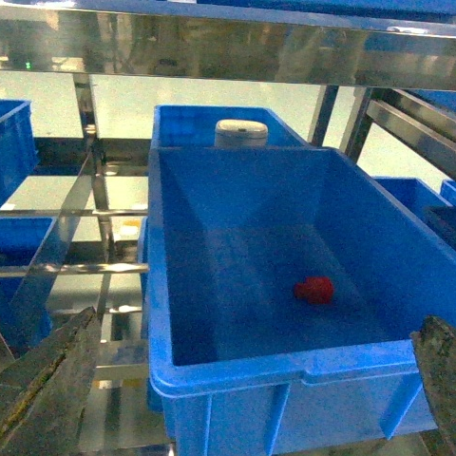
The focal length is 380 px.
**Question:** What's the spacing between the jaw tips and the deep blue bin? (in centimetres) A rough figure will do. Tell me briefly.
**Answer:** 20 cm.

